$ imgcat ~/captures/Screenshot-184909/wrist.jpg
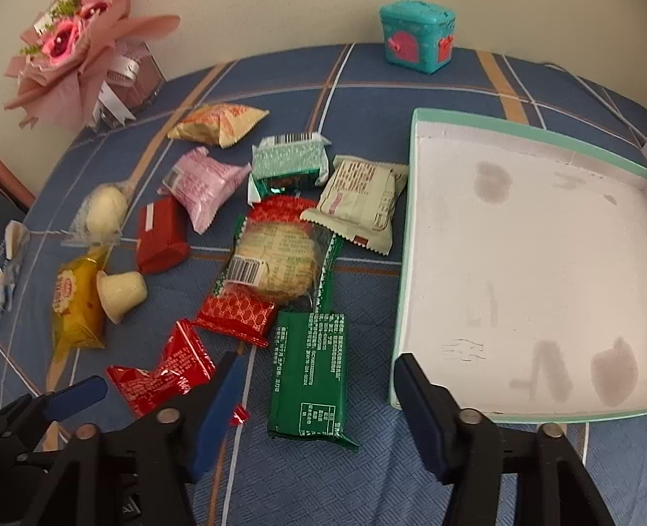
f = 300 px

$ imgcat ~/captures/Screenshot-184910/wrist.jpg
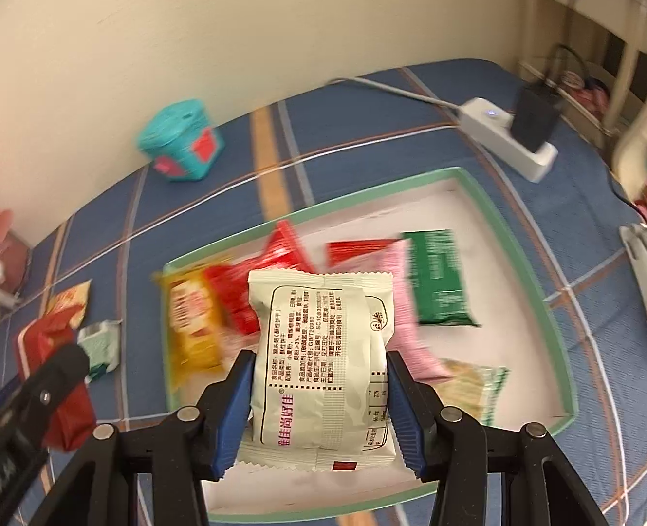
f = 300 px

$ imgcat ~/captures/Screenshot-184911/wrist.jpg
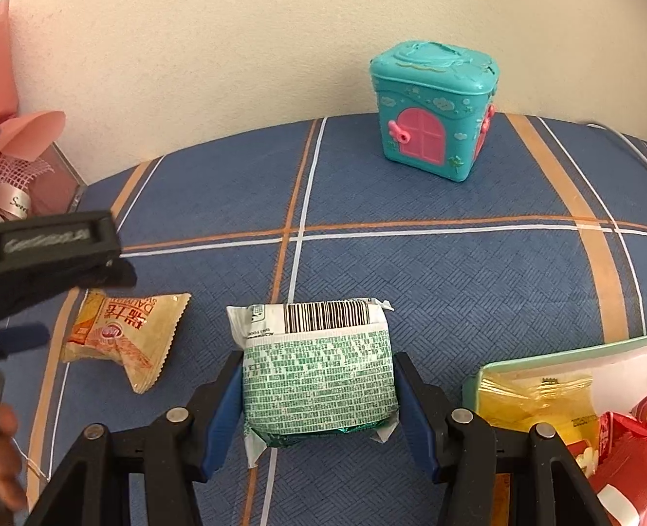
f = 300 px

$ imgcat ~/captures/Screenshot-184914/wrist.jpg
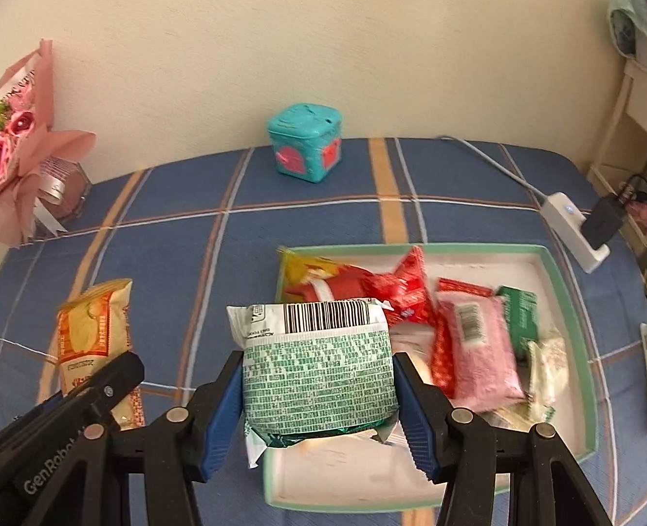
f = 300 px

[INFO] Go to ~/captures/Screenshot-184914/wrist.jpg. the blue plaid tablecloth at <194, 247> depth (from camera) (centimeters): 34.0
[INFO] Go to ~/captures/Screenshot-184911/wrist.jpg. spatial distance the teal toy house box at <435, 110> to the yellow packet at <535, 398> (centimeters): 16.2
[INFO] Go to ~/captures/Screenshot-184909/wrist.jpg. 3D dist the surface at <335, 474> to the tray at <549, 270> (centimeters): 19.6
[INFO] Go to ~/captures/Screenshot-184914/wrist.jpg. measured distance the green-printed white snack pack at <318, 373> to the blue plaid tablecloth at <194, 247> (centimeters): 29.1
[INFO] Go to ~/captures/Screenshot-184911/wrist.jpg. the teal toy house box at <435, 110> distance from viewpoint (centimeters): 15.8
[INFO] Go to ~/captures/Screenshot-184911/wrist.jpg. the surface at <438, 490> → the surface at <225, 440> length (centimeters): 9.8
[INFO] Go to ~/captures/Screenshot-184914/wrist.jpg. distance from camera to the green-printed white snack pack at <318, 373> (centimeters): 10.0
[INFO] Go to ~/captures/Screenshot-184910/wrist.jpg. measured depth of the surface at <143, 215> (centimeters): 34.4
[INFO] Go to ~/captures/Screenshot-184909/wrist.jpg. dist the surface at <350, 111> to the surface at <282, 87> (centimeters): 11.5
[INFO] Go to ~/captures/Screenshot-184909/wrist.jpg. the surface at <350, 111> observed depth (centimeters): 27.7
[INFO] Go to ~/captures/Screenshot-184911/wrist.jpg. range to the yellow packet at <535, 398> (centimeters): 8.6
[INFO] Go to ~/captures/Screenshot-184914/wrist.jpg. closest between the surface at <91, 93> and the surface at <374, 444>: surface at <374, 444>
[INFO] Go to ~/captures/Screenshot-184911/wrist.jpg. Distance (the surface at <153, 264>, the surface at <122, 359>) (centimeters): 9.6
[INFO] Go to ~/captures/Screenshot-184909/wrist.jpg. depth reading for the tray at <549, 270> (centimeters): 16.9
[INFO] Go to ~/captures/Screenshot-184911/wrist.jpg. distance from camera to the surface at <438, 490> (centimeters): 9.9
